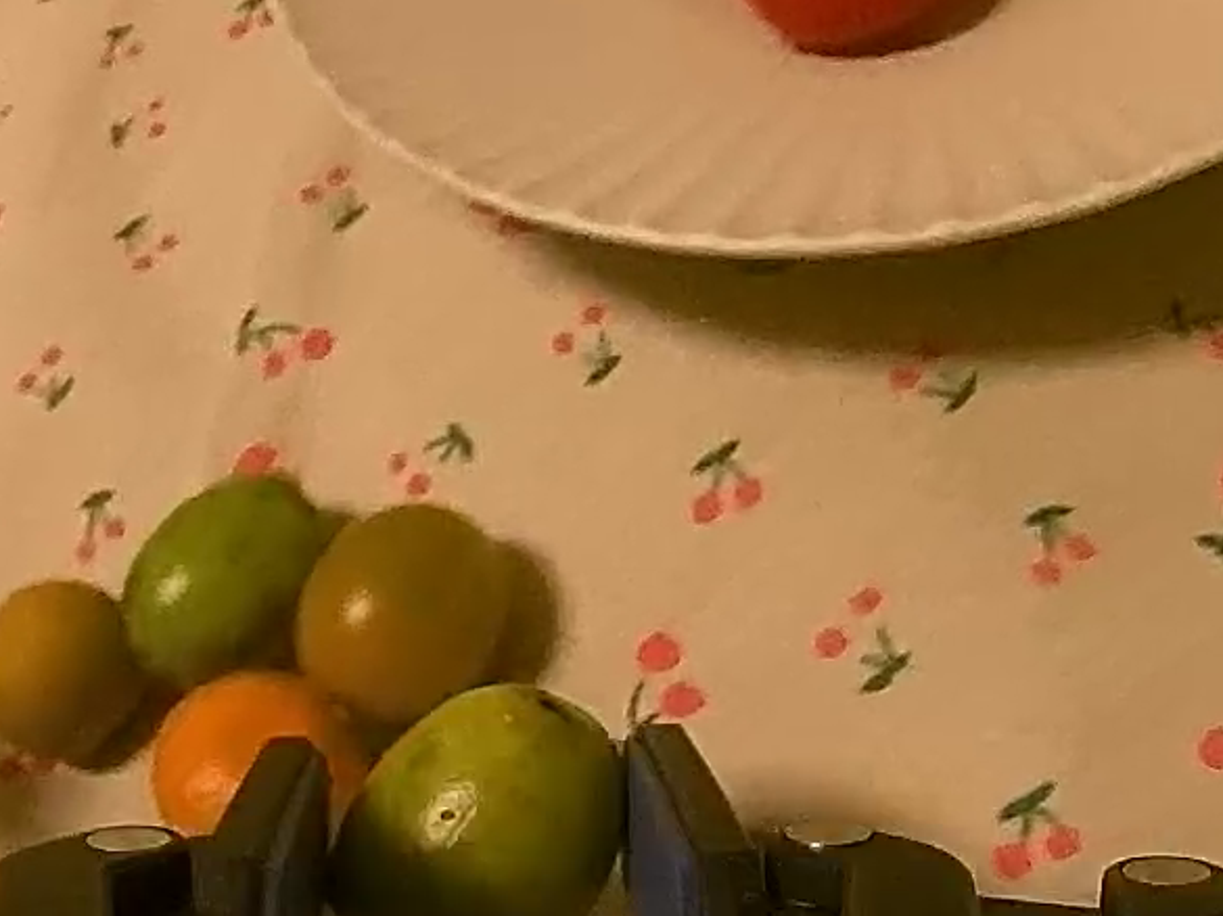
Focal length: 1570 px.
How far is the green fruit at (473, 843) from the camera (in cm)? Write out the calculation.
Real size ≈ 2.2 cm
Edges: (369, 780), (589, 914)
Apparent size = √((589 − 369)² + (914 − 780)²) = 258 px
Depth = focal length × real size ÷ apparent size = 1570 × 2.2 ÷ 258 = 13.4 cm
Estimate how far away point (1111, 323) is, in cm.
21.5
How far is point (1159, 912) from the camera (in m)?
0.08
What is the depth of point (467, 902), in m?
0.12
